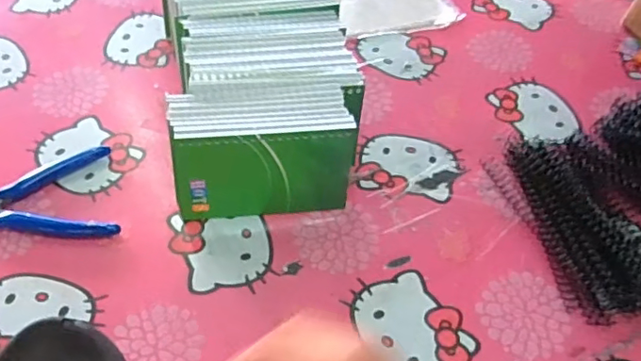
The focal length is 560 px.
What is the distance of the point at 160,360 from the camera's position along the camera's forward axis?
372 millimetres

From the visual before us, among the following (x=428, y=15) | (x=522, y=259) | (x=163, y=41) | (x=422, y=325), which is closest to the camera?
(x=422, y=325)

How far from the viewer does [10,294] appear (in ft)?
1.260

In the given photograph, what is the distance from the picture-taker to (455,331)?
0.412m

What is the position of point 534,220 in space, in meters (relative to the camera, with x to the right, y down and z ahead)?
(0.168, 0.031, 0.466)

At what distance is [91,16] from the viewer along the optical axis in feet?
1.861

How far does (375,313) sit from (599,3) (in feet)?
1.568

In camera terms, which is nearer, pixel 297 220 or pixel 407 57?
pixel 297 220

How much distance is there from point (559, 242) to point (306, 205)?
7.68 inches

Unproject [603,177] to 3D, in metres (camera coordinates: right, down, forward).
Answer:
(0.234, -0.003, 0.493)

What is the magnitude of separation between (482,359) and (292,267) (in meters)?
0.146

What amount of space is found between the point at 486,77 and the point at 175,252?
0.350 meters

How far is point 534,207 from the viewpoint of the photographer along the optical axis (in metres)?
0.471

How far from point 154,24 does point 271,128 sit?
0.823 feet

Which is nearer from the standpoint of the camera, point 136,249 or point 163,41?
point 136,249

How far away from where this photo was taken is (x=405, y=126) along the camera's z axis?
0.524 m

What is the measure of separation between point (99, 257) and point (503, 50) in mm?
446

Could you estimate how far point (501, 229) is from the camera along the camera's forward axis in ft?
1.527

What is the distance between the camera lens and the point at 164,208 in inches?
17.29

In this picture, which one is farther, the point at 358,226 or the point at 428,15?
the point at 428,15

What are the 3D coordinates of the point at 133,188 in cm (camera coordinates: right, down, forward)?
(-15.5, 0.7, 44.8)

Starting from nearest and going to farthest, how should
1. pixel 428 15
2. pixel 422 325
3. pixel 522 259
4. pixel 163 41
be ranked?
pixel 422 325 → pixel 522 259 → pixel 163 41 → pixel 428 15

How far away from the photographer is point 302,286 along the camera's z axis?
41.7cm
